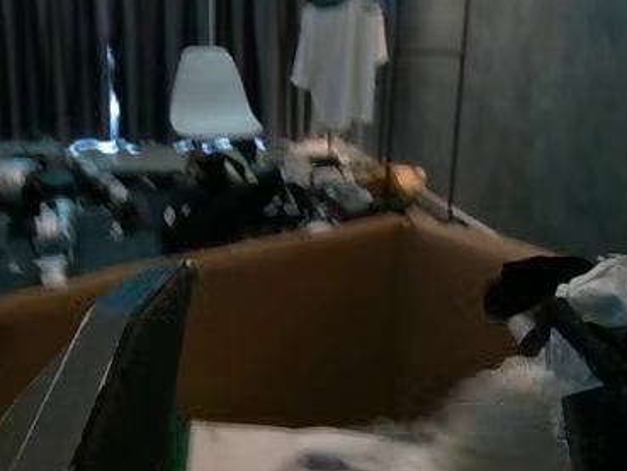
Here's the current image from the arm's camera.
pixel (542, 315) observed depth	122 millimetres.
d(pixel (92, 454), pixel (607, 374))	69 millimetres.
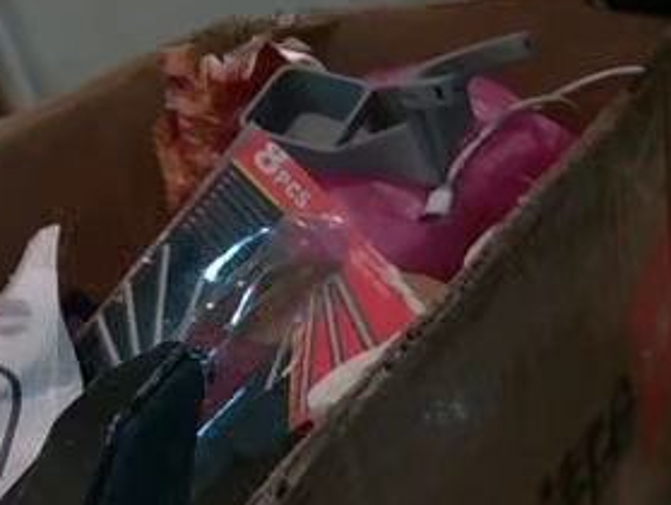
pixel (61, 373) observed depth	348 millimetres.
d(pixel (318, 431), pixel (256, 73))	316 millimetres.
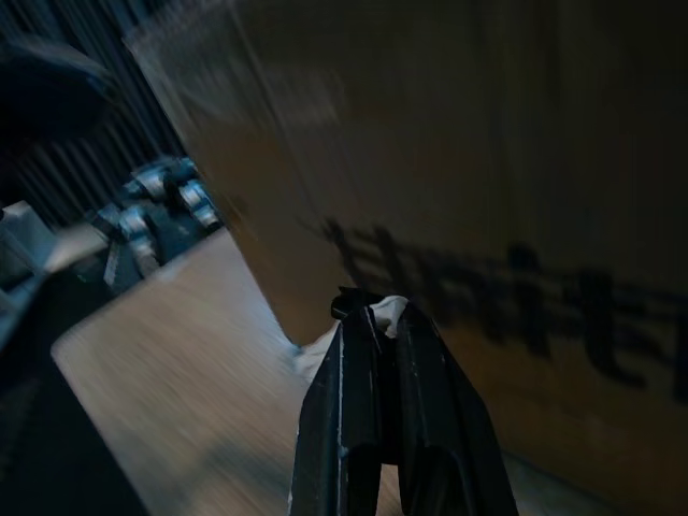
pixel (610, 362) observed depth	123 millimetres.
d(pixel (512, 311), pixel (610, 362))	29 millimetres.
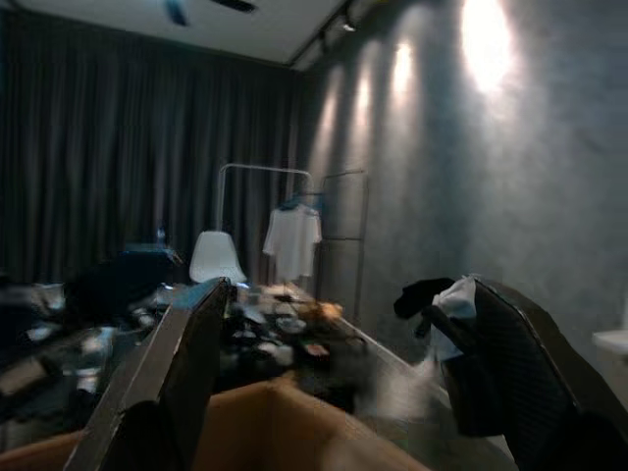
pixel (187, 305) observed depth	86 millimetres.
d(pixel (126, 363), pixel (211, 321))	22 millimetres.
